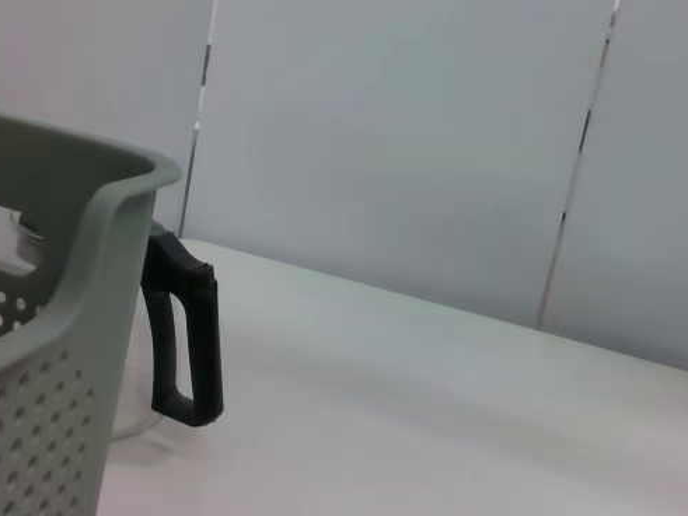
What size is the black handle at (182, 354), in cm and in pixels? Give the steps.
Physical size: about 10.5 cm
Edge pixels: (176, 239), (187, 424)
Apparent size = sqrt((187 - 176)^2 + (424 - 239)^2) = 185 px
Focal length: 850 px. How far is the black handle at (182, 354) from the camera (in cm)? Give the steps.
Distance = focal length * physical size / apparent size = 850 * 10.5 / 185 = 48.2 cm
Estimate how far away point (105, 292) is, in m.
0.278
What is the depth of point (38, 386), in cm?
25.4
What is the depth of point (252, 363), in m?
0.630
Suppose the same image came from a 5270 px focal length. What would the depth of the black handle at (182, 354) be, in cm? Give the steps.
Distance = focal length * physical size / apparent size = 5270 * 10.5 / 185 = 299.1 cm
